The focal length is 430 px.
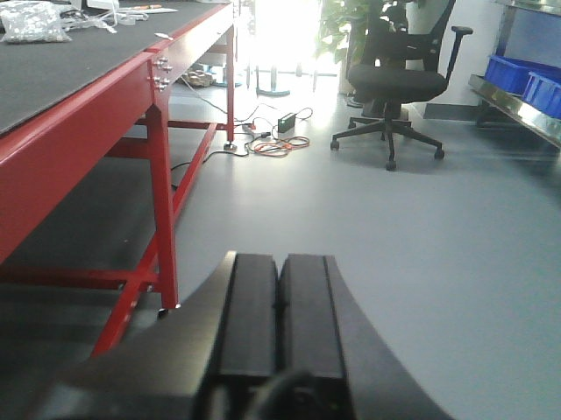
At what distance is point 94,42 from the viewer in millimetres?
888

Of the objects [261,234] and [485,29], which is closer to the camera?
[261,234]

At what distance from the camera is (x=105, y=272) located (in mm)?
1380

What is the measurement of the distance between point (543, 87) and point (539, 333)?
1.57 meters

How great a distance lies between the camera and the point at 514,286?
1563mm

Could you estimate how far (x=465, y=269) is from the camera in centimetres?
163.3

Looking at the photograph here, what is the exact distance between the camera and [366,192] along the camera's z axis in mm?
2177

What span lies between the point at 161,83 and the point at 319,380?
89.0cm

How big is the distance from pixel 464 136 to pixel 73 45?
2.79 m

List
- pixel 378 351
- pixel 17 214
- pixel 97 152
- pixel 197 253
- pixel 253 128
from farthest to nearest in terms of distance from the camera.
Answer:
pixel 253 128
pixel 197 253
pixel 97 152
pixel 17 214
pixel 378 351

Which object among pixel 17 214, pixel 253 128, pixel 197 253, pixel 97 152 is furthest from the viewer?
pixel 253 128

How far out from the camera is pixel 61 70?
718 mm

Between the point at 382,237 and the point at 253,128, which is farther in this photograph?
the point at 253,128

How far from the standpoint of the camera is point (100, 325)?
1287 mm

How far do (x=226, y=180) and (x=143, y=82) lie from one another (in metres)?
1.37

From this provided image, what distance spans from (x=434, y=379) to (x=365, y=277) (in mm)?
434

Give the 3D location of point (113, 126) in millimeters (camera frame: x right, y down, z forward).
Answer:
(-261, -108, 725)

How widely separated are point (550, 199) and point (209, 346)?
259.8 cm

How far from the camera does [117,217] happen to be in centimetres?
180.0

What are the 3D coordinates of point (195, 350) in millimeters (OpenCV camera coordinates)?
(-13, 29, 78)

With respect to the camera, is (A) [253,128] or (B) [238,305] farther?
(A) [253,128]

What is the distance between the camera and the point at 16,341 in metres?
1.21

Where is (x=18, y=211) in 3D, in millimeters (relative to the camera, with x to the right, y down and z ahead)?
(-262, 22, 455)
